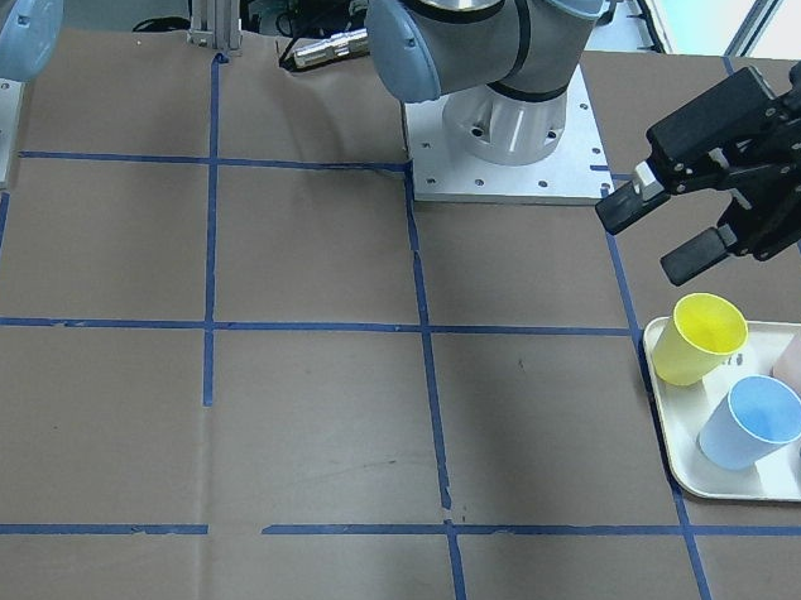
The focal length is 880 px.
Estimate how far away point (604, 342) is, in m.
0.98
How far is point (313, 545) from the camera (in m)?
0.84
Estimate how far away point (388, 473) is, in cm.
89.5
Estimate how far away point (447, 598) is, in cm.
82.9
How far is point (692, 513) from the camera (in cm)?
88.1
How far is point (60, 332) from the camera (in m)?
0.95
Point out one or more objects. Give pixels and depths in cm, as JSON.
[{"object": "blue cup near yellow", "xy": [758, 413], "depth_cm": 89.8}, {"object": "silver flashlight", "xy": [339, 44], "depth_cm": 118.0}, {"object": "yellow plastic cup", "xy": [701, 332], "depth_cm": 94.6}]
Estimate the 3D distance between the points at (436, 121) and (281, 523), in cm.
57.5
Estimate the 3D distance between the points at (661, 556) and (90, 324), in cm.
63.3
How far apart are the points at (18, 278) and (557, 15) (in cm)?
65.0
